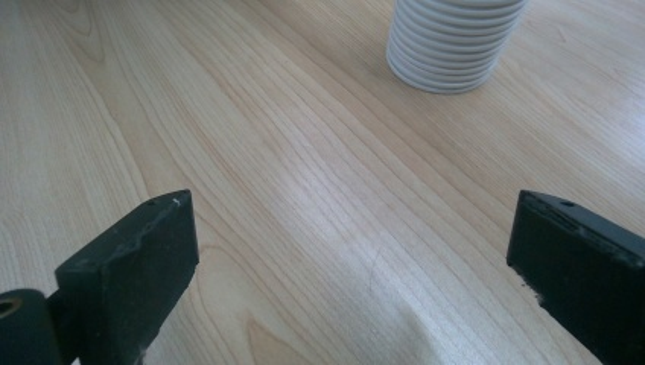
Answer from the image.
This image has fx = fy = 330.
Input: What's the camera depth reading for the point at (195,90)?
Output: Around 21.6 cm
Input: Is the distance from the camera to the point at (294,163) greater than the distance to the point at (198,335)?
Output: Yes
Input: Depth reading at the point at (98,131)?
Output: Around 19.8 cm
